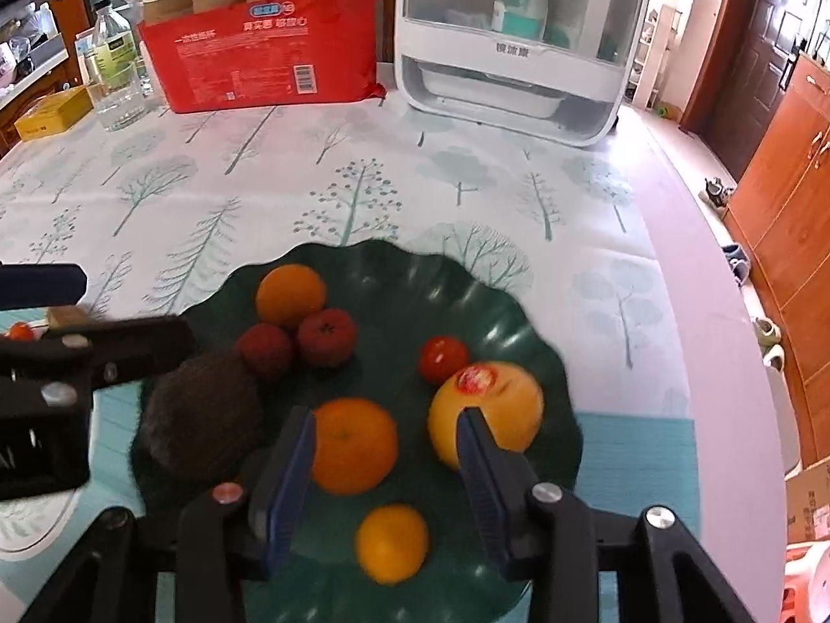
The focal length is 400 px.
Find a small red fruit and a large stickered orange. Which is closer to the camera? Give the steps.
Small red fruit: at (443, 354), depth ≈ 21.1 cm
Large stickered orange: at (356, 436), depth ≈ 16.7 cm
Comparison: 16.7 < 21.1
Answer: large stickered orange
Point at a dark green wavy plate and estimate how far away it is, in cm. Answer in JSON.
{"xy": [320, 609], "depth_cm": 14.7}
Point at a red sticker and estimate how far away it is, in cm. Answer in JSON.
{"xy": [479, 377], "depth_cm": 17.4}
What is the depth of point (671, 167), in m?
0.39
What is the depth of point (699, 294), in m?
0.27
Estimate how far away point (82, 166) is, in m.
0.39
